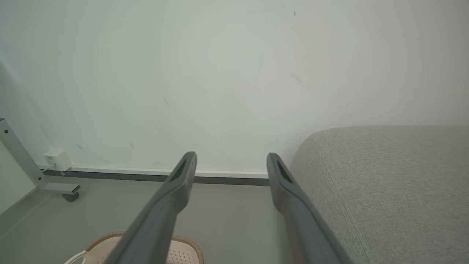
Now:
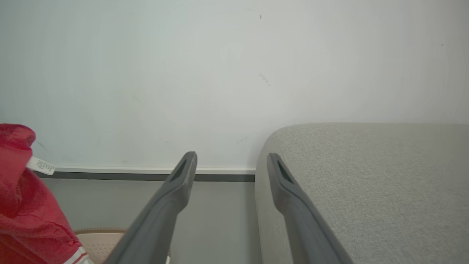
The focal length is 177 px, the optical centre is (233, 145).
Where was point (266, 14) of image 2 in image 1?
[300, 10]
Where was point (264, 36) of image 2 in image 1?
[298, 33]
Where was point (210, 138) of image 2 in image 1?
[237, 141]
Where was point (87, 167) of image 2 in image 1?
[120, 168]
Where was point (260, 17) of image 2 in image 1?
[293, 13]
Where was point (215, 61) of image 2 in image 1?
[245, 63]
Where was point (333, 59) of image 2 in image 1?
[374, 55]
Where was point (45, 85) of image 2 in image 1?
[82, 92]
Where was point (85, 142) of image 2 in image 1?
[118, 145]
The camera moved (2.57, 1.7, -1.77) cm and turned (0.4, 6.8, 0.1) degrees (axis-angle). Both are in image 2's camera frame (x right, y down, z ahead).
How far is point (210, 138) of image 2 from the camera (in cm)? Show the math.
Same point in image 1: (237, 141)
Lens distortion: small
Without the rotation = (237, 141) rotated by (-0.4, -6.8, -0.1) degrees = (216, 142)
Disparity in x = 216 − 210 = 6 px, too small to triangulate
Depth ≈ 67.3 cm
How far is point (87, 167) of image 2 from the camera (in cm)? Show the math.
Same point in image 1: (120, 168)
Lens distortion: small
Without the rotation = (120, 168) rotated by (-0.4, -6.8, -0.1) degrees = (88, 172)
Disparity in y = 172 − 167 = 5 px, too small to triangulate
Depth ≈ 75.5 cm
